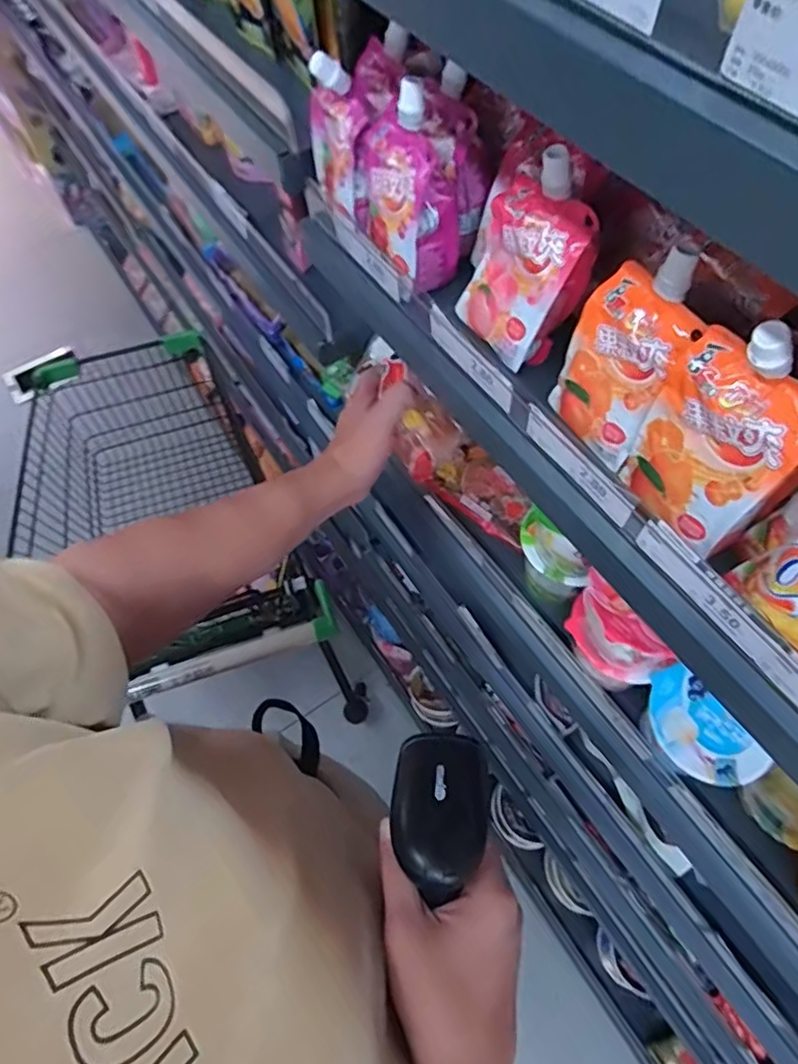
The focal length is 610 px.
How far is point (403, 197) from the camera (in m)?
0.450
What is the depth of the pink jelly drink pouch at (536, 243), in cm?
43.1
